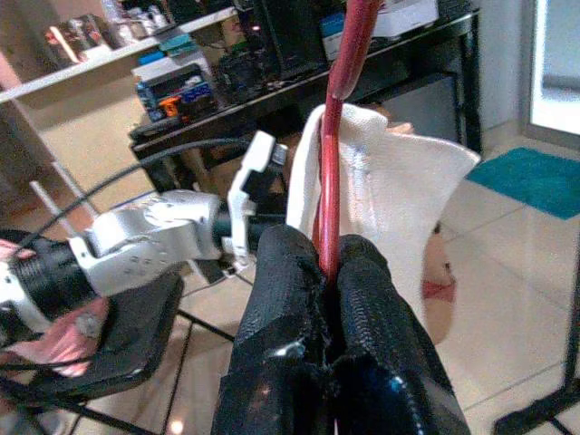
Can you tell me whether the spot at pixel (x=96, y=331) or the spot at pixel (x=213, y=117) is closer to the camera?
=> Looks like the spot at pixel (x=96, y=331).
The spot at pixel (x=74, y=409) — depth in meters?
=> The spot at pixel (x=74, y=409) sits about 0.900 meters away.
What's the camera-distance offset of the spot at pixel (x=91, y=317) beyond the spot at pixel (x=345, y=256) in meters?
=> 0.850 meters.
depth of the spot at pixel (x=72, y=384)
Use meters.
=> Its depth is about 0.886 meters.
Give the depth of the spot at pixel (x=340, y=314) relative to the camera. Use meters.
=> Close to 0.072 meters.
